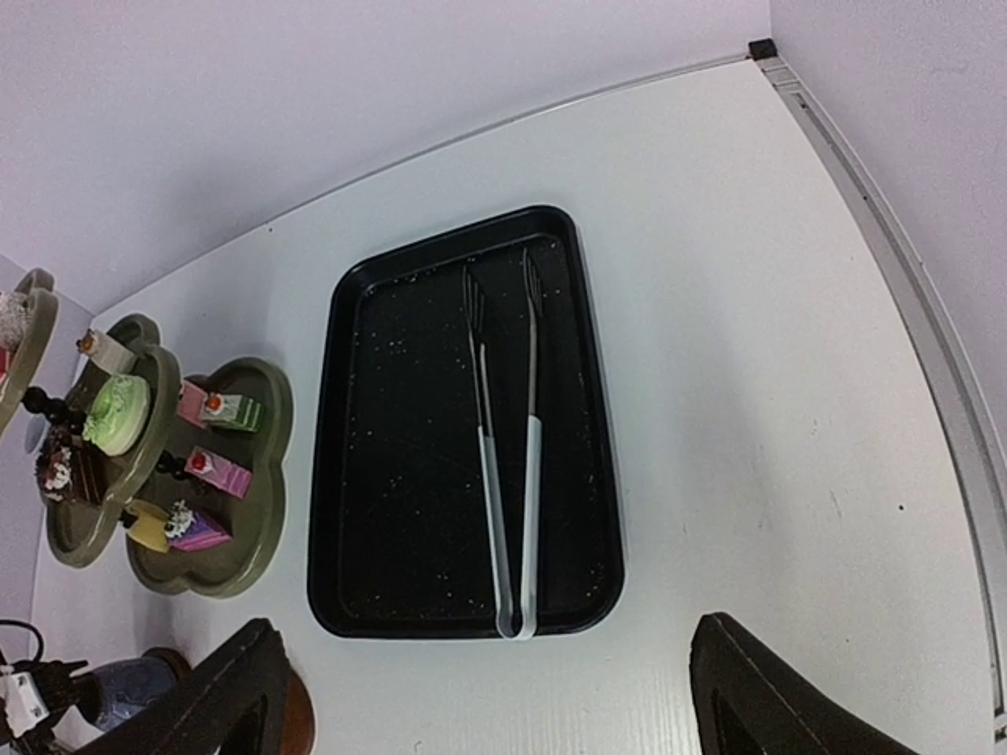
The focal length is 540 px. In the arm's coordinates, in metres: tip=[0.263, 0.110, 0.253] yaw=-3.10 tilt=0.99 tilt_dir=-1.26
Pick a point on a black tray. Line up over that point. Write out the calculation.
Black tray: at (370, 472)
Going straight down, the gripper lands at: (646, 634)
Error right in the picture ~ -0.208 m
Error up in the picture ~ 0.137 m
Picture right, in the arm's axes = (cos(yaw), sin(yaw)) = (cos(-3.10), sin(-3.10)) = (-0.999, -0.042)
Picture up, in the arm's axes = (-sin(yaw), cos(yaw)) = (0.042, -0.999)
Move = error right * picture right + error up * picture up = -0.208 * (-0.999, -0.042) + 0.137 * (0.042, -0.999) = (0.214, -0.128) m
New position = tip + move = (0.263, 0.110) + (0.214, -0.128) = (0.477, -0.018) m
Distance to move = sqrt(0.214**2 + (-0.128)**2) = 0.249 m
Lined up to begin with (within 0.02 m)? 0.249 >= 0.02, so no
